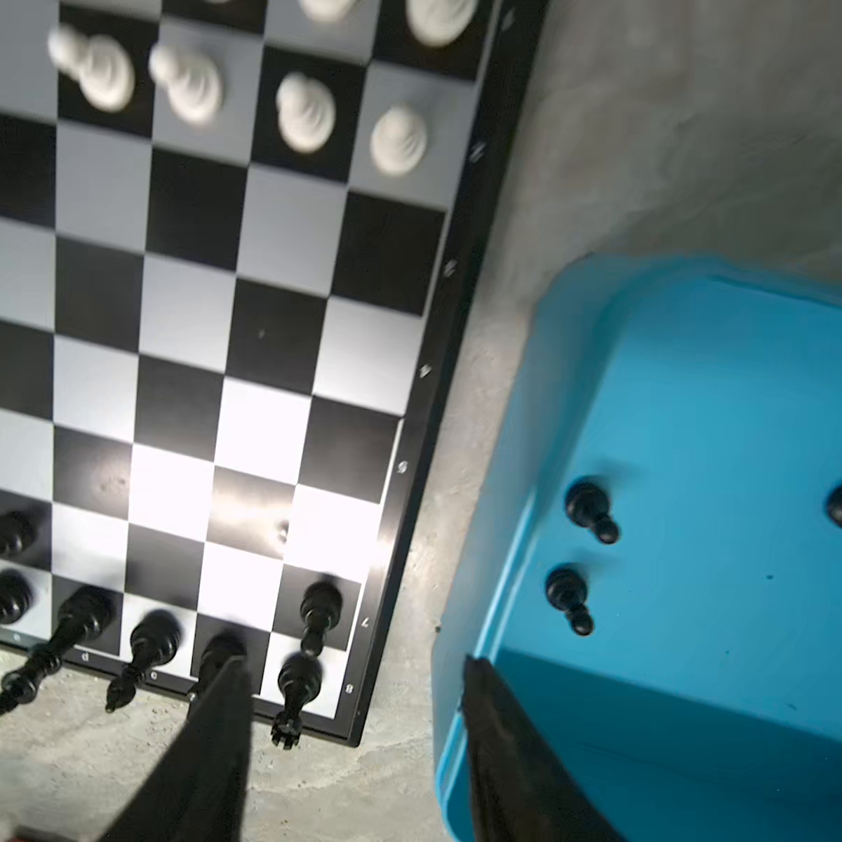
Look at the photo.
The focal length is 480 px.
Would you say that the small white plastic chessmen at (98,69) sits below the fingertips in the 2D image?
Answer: no
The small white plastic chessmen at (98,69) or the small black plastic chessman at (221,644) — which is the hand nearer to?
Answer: the small black plastic chessman
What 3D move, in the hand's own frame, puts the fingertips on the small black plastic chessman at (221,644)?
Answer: left by 5.3 cm, down by 8.0 cm and forward by 7.4 cm
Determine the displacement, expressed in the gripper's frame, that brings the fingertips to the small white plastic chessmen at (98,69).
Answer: left by 7.3 cm, up by 11.0 cm and forward by 10.5 cm
